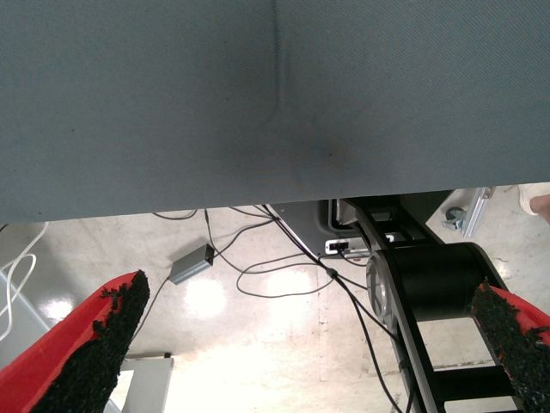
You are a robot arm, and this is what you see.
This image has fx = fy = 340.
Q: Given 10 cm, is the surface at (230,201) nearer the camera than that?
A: No.
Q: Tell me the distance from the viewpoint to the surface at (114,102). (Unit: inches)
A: Close to 7.4 in.
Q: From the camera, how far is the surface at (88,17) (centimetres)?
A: Somewhere near 16.2 cm.
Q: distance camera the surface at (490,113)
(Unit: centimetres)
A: Depth: 20.6 cm.
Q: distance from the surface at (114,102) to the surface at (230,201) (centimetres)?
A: Roughly 9.2 cm in a straight line.
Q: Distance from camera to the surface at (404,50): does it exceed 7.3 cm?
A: Yes.
